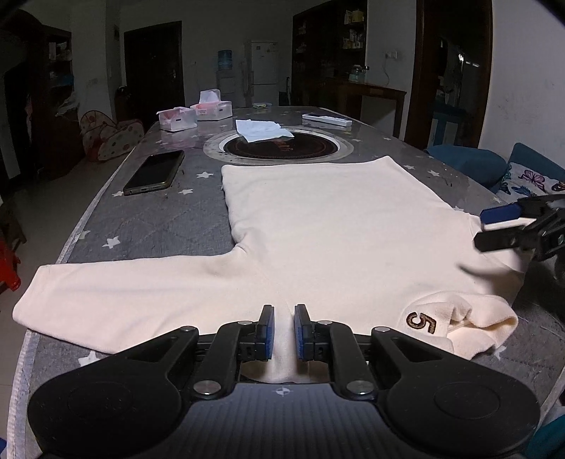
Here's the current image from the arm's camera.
- How far would I have to move to get from the long table at <106, 226> to the collar at <459, 325> in a straight line? Answer in a sentence.
- The distance is about 37.0 centimeters.
- Say the depth of the single cream sweatshirt at <335, 226>. Tell me briefly.
- Somewhere near 25.6 centimeters.
- What's the distance to the long table at <106, 226> from the camera position? Tell me briefly.
- Close to 26.7 centimeters.
- Is the spot at <205, 320> nearer than 40 centimeters to the camera or not? Yes or no?
- yes
- Are the camera and the collar at <459, 325> less than 22 centimeters apart? Yes or no?
- yes
- What's the z-distance of the spot at <80, 122> from the camera? Tell me briefly.
- Approximately 262.5 centimeters.
- What's the camera's distance to the spot at <217, 27>? Tell me briefly.
- About 321.4 centimeters.
